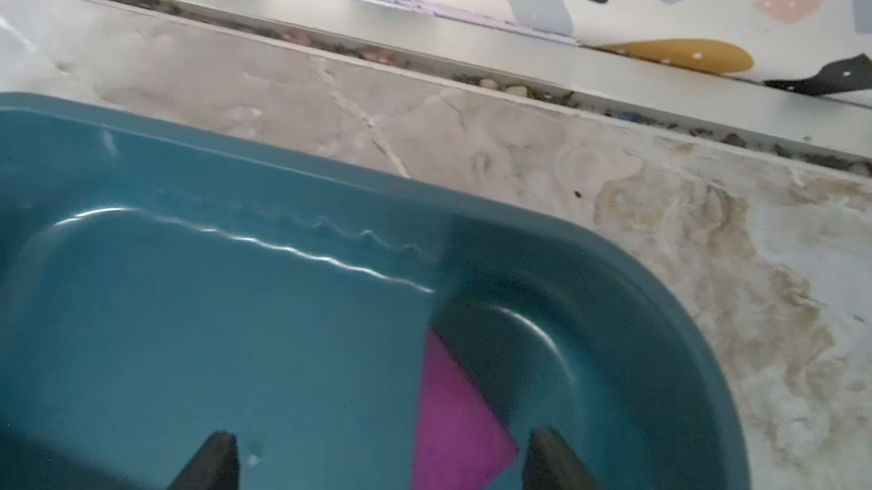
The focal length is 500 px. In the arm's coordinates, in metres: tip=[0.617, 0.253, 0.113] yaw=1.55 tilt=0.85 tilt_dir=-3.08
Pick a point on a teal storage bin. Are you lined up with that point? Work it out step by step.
Teal storage bin: at (77, 287)
Where the gripper would land if lowered vertically: (406, 426)
Offset right in the image ≈ -0.127 m
Offset up in the image ≈ 0.043 m
Image right, in the arm's axes = (cos(yaw), sin(yaw)) = (cos(1.55), sin(1.55)) = (0.021, 1.000)
Image up, in the arm's axes = (-sin(yaw), cos(yaw)) = (-1.000, 0.021)
Move = offset right × image right + offset up × image up = -0.127 × (0.021, 1.000) + 0.043 × (-1.000, 0.021) = (-0.046, -0.126) m
Target = tip + move = (0.617, 0.253) + (-0.046, -0.126) = (0.571, 0.127) m
Distance to move = √((-0.046)² + (-0.126)²) = 0.134 m
Lined up (within 0.02 m)? 0.134 ≥ 0.02, so no
